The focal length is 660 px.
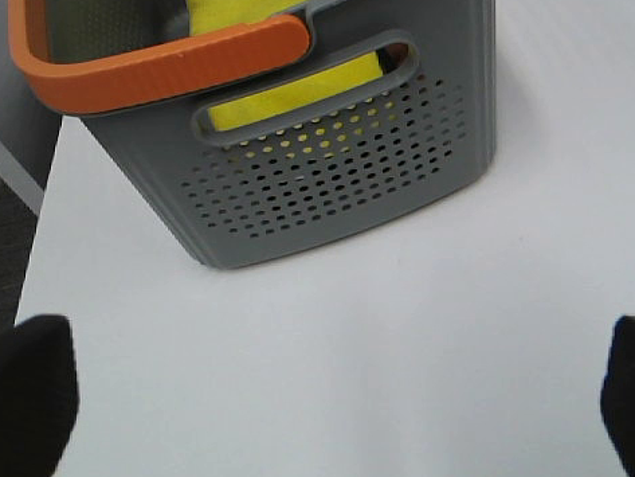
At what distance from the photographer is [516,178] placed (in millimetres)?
423

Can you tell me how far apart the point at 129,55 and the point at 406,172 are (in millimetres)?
176

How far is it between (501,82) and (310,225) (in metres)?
0.184

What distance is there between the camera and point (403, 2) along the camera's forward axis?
29.1cm

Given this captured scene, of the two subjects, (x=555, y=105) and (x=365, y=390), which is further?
(x=555, y=105)

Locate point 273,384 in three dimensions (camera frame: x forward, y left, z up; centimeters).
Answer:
(39.5, 2.5, -8.5)

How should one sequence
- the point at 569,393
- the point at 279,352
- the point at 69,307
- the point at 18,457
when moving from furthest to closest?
the point at 69,307, the point at 279,352, the point at 569,393, the point at 18,457

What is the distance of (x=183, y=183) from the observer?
359 millimetres

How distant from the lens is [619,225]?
0.385m

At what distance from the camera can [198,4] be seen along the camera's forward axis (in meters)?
0.531

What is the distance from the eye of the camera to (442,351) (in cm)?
37.5

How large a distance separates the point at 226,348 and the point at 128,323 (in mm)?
77

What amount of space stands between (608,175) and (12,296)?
145.7cm

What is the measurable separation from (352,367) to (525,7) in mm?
320

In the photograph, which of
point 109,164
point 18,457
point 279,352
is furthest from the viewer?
point 109,164

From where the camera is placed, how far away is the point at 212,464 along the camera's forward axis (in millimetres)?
380

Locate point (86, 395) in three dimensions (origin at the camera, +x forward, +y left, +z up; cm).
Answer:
(42.6, 14.2, -9.6)

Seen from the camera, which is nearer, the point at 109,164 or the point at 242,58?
the point at 242,58

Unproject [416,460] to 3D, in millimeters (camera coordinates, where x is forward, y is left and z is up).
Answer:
(349, -51, -113)

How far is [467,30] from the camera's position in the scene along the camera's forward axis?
0.316 meters

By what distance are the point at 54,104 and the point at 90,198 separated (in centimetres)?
24.0

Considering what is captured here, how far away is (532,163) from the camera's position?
0.426 meters

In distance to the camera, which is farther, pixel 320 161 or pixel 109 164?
pixel 109 164
